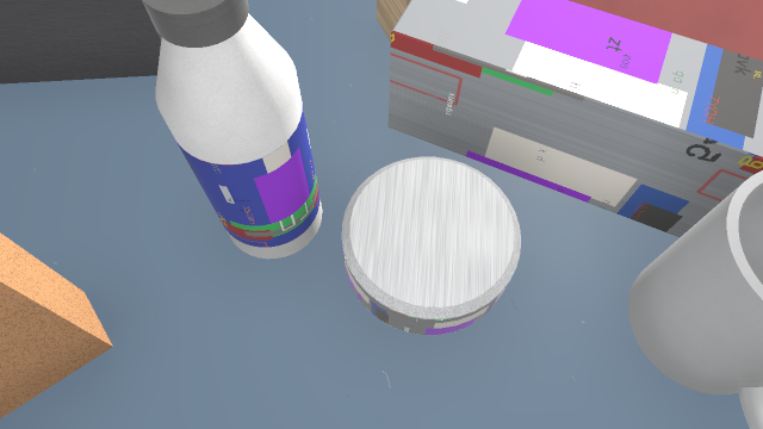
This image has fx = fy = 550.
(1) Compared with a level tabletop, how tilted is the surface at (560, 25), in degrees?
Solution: 0°
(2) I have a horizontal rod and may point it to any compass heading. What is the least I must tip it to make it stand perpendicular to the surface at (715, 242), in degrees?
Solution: 0°
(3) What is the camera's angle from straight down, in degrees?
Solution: 27°
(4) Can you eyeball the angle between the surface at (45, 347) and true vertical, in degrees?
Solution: 0°
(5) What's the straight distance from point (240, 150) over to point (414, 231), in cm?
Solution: 9.3 centimetres
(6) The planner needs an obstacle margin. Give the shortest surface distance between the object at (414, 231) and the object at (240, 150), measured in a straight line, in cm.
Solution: 1.7 centimetres
